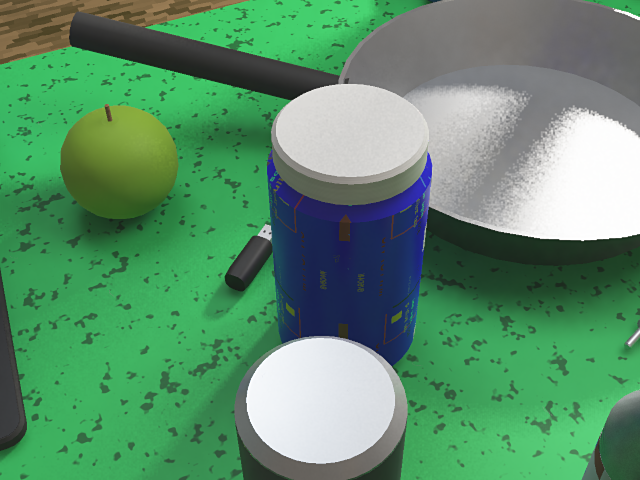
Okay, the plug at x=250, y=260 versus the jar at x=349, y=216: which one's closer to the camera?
The jar
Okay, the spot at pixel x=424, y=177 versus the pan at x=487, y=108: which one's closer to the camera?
The spot at pixel x=424, y=177
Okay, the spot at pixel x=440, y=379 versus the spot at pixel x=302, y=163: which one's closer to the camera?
The spot at pixel x=302, y=163
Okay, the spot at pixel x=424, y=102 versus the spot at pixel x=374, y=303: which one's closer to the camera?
The spot at pixel x=374, y=303
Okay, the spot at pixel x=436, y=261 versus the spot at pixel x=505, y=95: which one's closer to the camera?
The spot at pixel x=436, y=261
